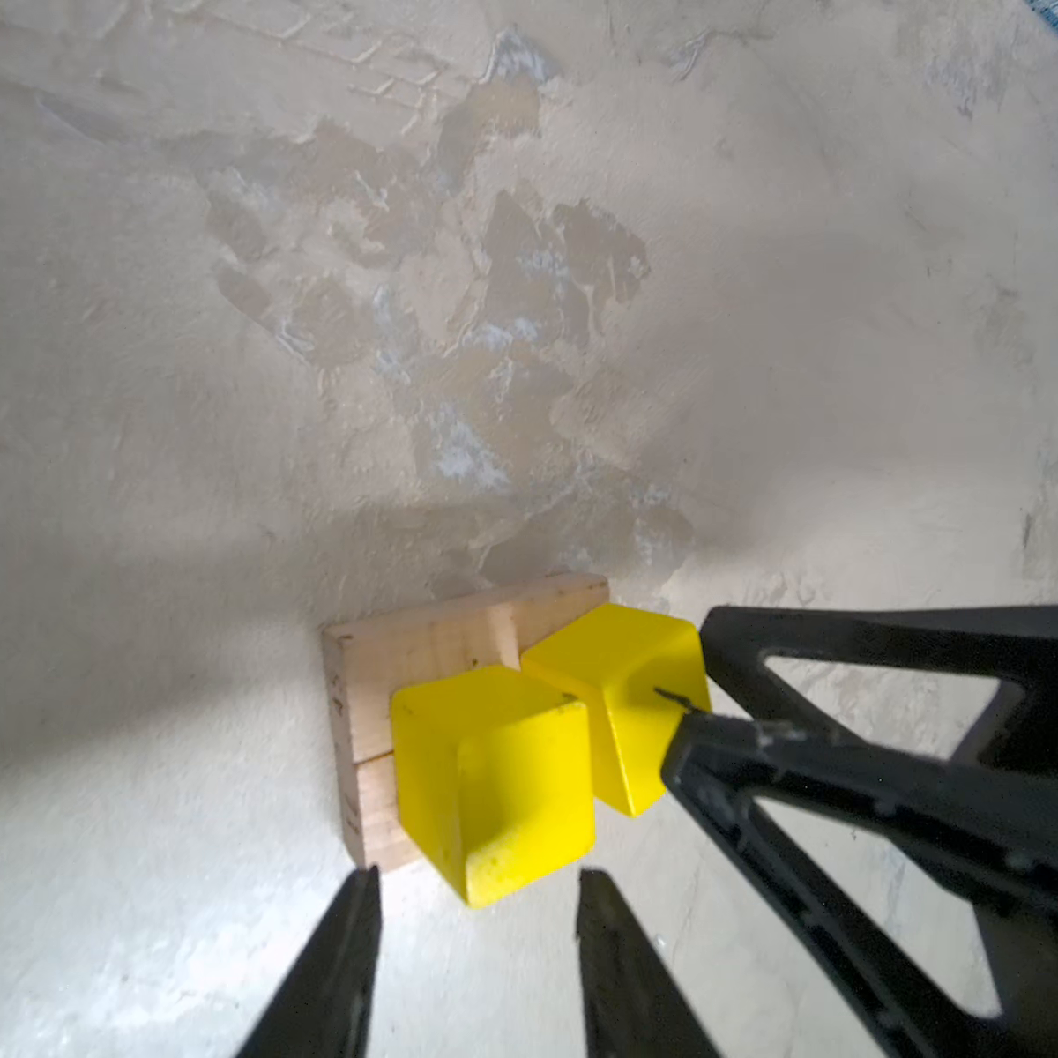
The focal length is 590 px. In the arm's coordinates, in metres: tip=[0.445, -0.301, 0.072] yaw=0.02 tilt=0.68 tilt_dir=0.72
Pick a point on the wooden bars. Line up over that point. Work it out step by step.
Wooden bars: at (428, 642)
Spot straight below the gripper: (430, 808)
Error right in the image ≈ 0.011 m
Error up in the image ≈ 0.022 m
Image right, in the arm's axes = (cos(yaw), sin(yaw)) = (cos(0.02), sin(0.02)) = (1.000, 0.020)
Image up, in the arm's axes = (-sin(yaw), cos(yaw)) = (-0.020, 1.000)
Move = error right × image right + error up × image up = 0.011 × (1.000, 0.020) + 0.022 × (-0.020, 1.000) = (0.011, 0.022) m
New position = tip + move = (0.445, -0.301) + (0.011, 0.022) = (0.456, -0.279) m
Distance to move = √(0.011² + 0.022²) = 0.025 m
Already lined up (within 0.02 m)? 0.025 ≥ 0.02, so no
